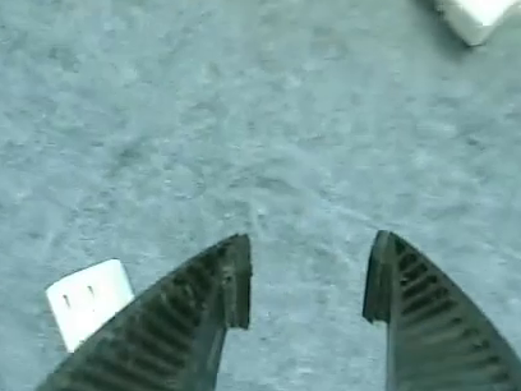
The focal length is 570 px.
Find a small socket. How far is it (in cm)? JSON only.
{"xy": [87, 302], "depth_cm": 25.1}
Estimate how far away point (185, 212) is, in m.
0.27
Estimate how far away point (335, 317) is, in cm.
26.6
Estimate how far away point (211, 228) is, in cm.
26.5
